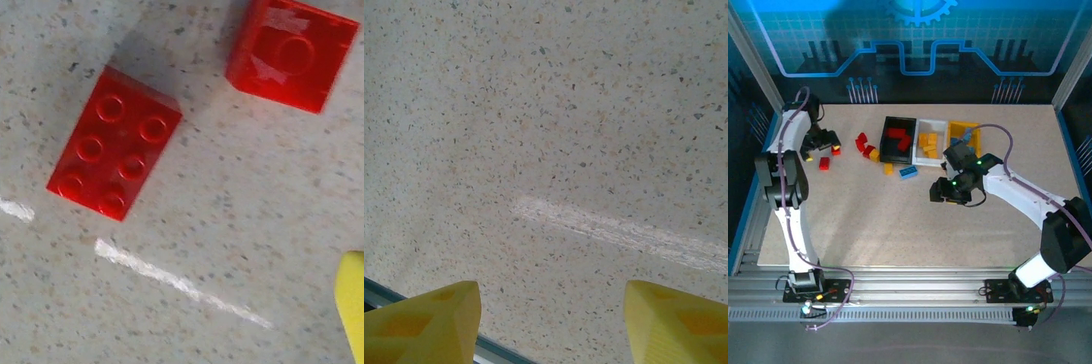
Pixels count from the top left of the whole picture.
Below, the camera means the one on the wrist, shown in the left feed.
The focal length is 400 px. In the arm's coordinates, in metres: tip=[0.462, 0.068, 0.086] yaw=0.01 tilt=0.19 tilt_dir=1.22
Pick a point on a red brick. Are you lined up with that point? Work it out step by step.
Red brick: at (116, 142)
Going straight down, the gripper lands at: (148, 179)
Offset right in the picture ≈ -0.011 m
Offset up in the picture ≈ 0.013 m
Picture right, in the arm's axes = (cos(yaw), sin(yaw)) = (cos(0.01), sin(0.01)) = (1.000, 0.010)
Picture up, in the arm's axes = (-sin(yaw), cos(yaw)) = (-0.010, 1.000)
Move = offset right * picture right + offset up * picture up = -0.011 * (1.000, 0.010) + 0.013 * (-0.010, 1.000) = (-0.011, 0.013) m
Target = tip + move = (0.462, 0.068) + (-0.011, 0.013) = (0.451, 0.081) m
Length of the move = sqrt((-0.011)^2 + 0.013^2) = 0.017 m
Lined up (within 0.02 m)? 0.017 < 0.02, so yes
